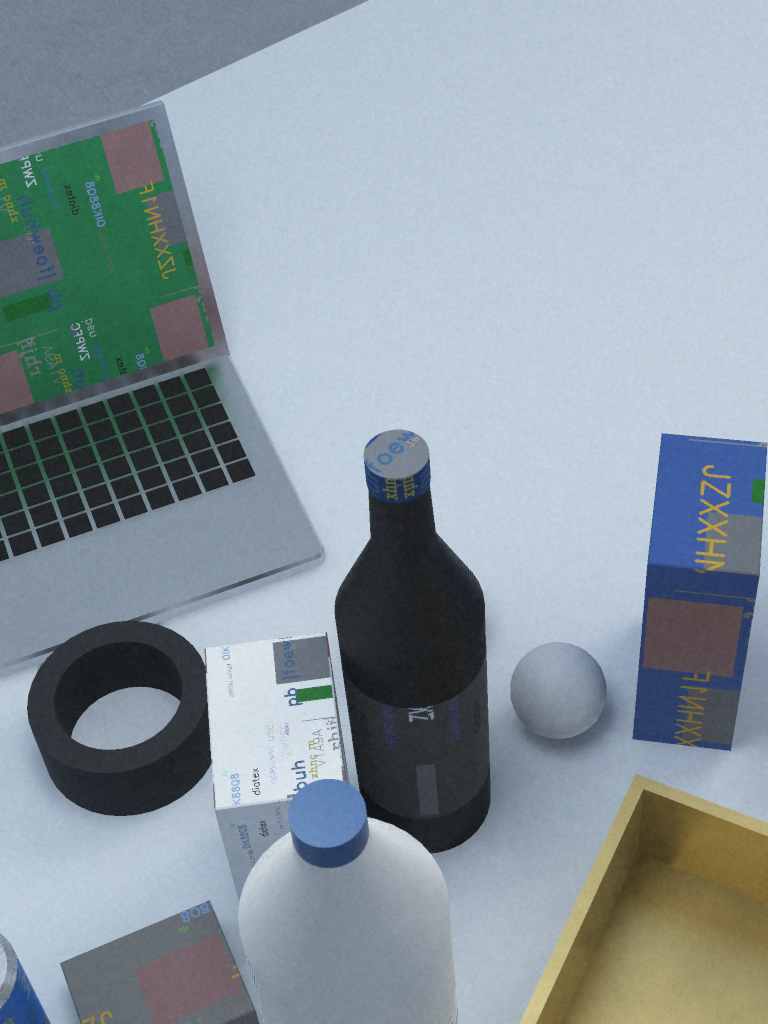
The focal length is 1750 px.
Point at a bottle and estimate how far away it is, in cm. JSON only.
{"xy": [347, 919], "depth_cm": 68.4}
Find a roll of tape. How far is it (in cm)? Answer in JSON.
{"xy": [100, 675], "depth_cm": 107.1}
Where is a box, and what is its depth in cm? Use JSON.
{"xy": [699, 589], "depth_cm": 92.1}
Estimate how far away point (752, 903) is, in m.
0.967
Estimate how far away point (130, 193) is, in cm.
118.3
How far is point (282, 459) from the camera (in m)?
1.204
